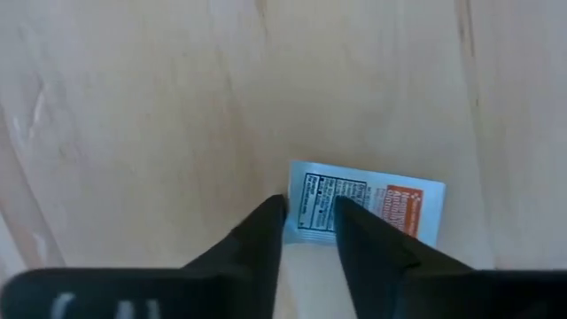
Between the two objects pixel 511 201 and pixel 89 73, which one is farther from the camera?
pixel 511 201

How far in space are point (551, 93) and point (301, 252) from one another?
10.9 centimetres

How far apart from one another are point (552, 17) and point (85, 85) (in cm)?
15.8

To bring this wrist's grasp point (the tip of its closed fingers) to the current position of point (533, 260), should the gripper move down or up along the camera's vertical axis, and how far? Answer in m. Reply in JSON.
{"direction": "down", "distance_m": 0.020}

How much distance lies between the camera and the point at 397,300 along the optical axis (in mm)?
62

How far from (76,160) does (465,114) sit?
0.436 ft

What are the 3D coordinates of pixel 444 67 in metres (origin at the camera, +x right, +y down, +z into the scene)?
(0.055, -0.033, 0.099)

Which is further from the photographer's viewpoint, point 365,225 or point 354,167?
point 354,167

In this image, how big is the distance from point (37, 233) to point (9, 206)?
0.012 metres

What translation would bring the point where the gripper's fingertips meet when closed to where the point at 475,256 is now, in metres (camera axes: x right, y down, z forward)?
(0.064, 0.018, 0.002)

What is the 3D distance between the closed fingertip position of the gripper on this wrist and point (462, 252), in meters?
0.061

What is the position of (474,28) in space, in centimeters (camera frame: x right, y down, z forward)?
(6.5, -4.6, 9.8)

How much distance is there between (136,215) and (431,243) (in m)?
0.106

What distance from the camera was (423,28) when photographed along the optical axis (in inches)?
3.78

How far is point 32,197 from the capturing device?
91 mm

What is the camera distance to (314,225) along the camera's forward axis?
10.1cm

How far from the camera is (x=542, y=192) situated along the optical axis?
11.0cm

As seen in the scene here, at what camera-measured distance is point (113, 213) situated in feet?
0.309

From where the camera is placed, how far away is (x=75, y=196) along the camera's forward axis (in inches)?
3.63

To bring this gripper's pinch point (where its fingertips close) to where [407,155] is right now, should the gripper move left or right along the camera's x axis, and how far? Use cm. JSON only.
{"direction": "right", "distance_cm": 3.3}

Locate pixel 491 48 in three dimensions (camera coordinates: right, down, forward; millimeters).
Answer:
(72, -40, 100)

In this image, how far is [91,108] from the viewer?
0.292 feet

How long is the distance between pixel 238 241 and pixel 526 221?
0.114m

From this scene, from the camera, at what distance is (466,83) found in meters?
0.101
